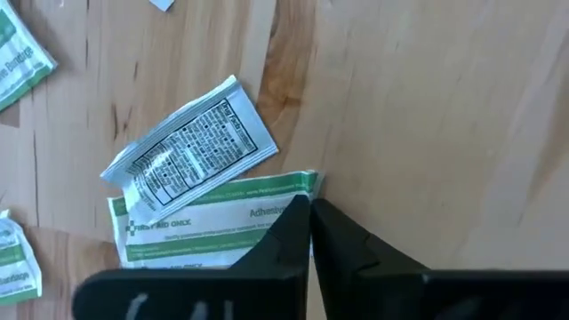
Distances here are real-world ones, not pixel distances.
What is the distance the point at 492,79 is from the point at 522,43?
0.042 ft

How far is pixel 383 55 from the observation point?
0.09 m

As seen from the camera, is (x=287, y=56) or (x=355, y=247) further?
(x=287, y=56)

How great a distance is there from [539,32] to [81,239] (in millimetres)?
172

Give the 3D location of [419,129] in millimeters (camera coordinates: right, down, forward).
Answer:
(43, -11, 94)

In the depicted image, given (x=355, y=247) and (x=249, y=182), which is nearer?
(x=355, y=247)

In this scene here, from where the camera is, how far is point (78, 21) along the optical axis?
9.4 cm

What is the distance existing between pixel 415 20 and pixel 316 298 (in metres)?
0.10

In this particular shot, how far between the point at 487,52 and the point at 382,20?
34 millimetres

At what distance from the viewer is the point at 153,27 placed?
9.3 centimetres

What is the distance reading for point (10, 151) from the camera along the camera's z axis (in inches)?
4.16

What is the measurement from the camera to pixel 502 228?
9.8 centimetres

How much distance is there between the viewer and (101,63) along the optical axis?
0.10 metres

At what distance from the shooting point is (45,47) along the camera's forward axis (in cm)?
9.7

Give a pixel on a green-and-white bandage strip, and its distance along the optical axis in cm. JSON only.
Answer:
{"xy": [213, 226], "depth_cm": 10.4}

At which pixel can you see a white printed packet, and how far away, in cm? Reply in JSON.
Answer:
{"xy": [192, 152], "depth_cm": 10.0}

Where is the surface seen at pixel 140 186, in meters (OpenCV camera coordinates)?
(-0.053, 0.008, 0.104)

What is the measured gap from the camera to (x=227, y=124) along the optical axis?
0.10m
